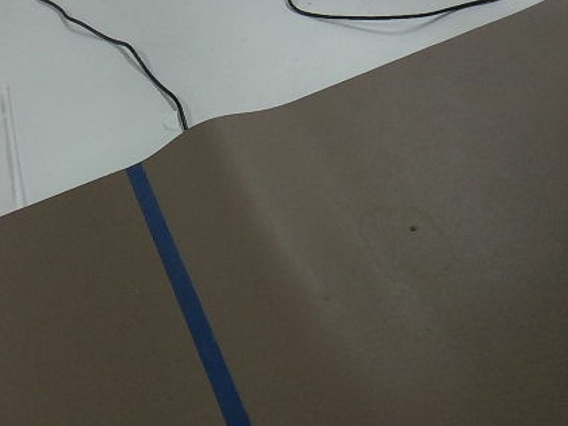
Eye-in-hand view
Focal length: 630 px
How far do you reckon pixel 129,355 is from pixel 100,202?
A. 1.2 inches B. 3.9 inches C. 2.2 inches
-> B.
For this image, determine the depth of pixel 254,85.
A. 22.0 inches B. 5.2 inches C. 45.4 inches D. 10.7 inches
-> A.
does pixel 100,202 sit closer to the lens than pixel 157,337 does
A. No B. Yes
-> A.
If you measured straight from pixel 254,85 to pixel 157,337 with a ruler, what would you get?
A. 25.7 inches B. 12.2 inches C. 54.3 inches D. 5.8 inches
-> B.
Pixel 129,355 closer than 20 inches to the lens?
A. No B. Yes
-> B.
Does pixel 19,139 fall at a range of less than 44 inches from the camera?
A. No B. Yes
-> B.
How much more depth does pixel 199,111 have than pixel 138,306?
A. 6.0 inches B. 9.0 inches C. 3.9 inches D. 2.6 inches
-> B.
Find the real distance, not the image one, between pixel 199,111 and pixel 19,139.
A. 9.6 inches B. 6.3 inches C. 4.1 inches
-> B.
